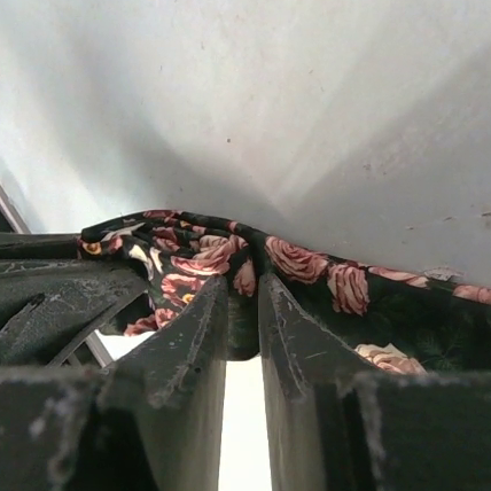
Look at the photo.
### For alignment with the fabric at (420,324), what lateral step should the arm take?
I need to move sideways to line up with the fabric at (420,324), and the move is 0.042 m right.

